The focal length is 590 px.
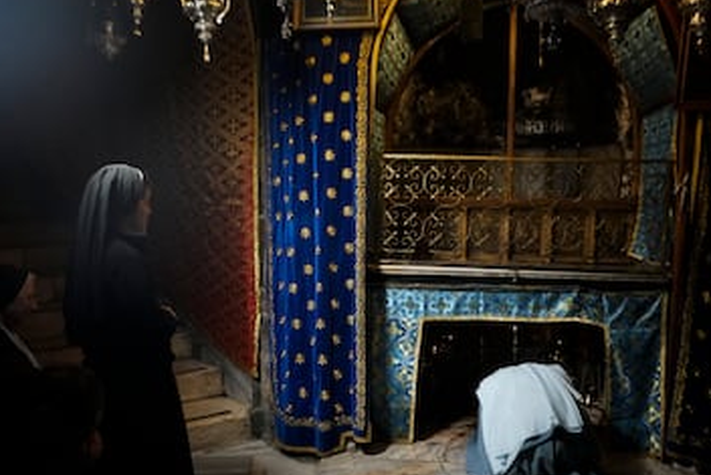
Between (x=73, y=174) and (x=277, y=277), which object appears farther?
(x=73, y=174)

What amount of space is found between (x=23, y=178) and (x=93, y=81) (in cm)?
138

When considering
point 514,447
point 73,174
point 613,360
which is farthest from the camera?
point 73,174

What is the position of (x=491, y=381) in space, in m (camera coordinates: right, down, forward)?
(1.02, 1.08, 4.36)

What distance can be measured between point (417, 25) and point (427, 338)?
2.91 metres

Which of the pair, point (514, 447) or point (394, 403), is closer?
point (514, 447)

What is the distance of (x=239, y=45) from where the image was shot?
16.4 feet

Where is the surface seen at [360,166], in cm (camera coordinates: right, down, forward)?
(4, -53, 459)

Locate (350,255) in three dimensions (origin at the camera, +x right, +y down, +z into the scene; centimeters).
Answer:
(-4, 15, 465)

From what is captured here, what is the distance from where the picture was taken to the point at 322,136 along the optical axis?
15.1 ft

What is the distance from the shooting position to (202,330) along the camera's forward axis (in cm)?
559

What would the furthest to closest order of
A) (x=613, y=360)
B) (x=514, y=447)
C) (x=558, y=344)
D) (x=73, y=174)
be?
(x=73, y=174) → (x=558, y=344) → (x=613, y=360) → (x=514, y=447)

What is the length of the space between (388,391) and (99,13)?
3604 millimetres

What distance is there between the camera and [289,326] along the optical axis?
4734 mm

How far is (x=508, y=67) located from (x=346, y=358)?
348 cm

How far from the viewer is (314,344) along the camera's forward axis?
469 cm

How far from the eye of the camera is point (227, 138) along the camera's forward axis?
16.9 ft

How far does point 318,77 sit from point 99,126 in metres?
3.43

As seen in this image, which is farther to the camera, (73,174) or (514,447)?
(73,174)

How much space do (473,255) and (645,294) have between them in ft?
4.58

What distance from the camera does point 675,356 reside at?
4.51 m

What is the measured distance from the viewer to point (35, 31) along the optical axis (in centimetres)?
725

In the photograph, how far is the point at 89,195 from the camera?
3.01m
